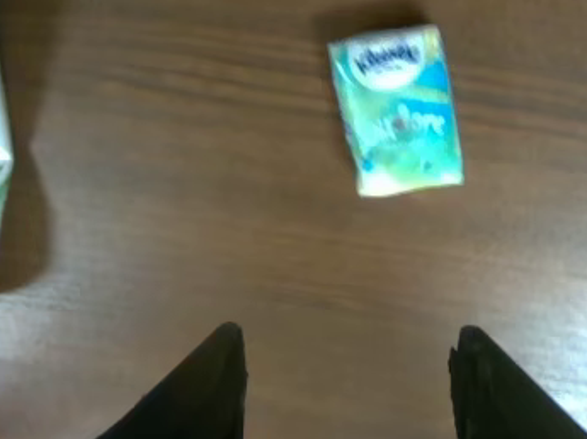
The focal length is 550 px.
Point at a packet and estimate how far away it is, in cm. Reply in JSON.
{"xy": [392, 82], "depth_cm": 25.6}
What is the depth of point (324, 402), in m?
0.324
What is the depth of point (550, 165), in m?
0.286
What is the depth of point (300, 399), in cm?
32.5
